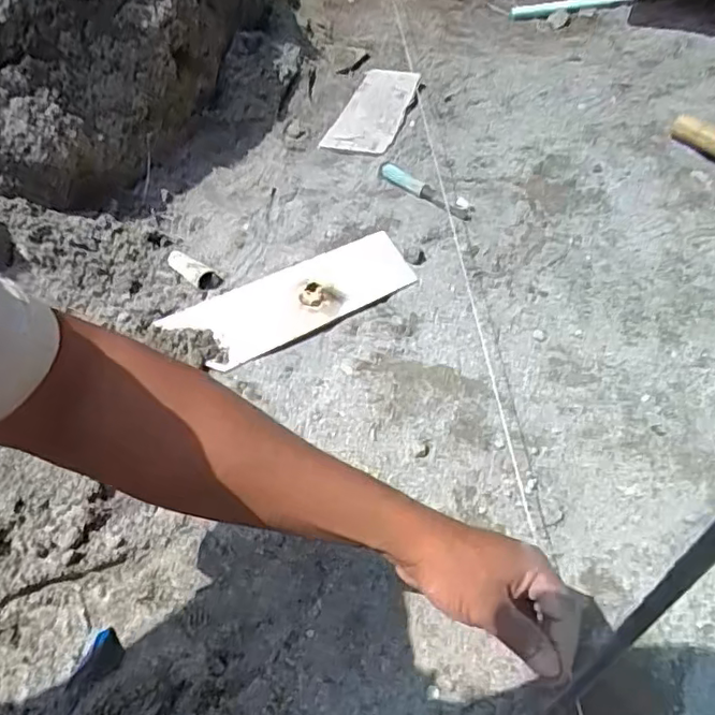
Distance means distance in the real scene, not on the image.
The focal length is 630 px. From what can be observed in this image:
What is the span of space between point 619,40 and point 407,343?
0.860 m

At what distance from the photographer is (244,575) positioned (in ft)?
1.826

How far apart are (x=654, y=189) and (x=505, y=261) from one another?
25.8cm

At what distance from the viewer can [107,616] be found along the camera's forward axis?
532 mm

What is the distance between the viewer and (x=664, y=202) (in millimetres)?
862

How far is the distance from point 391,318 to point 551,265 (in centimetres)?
22.3

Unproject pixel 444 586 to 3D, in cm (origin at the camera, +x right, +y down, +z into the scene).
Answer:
(5.5, 14.3, 39.4)

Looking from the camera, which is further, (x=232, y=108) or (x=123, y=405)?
(x=232, y=108)

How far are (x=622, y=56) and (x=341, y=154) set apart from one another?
0.574 metres

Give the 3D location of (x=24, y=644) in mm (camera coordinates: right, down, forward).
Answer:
(-269, 232, 518)

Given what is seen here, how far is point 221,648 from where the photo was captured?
0.518 meters

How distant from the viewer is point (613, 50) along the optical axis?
1162 mm

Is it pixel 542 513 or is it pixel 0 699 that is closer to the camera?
pixel 0 699

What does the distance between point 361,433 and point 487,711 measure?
10.81 inches

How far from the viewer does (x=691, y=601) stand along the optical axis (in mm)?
532

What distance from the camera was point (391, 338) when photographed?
2.464 ft

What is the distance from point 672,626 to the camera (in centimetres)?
51.9

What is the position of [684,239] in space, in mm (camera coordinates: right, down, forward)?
(429, -154, 816)

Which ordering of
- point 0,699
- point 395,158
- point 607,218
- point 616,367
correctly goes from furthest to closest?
point 395,158 → point 607,218 → point 616,367 → point 0,699

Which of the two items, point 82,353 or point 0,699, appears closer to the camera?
point 82,353

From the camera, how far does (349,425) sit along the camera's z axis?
0.661 m

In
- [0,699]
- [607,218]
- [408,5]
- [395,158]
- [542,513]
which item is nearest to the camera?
[0,699]

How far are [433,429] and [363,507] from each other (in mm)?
265
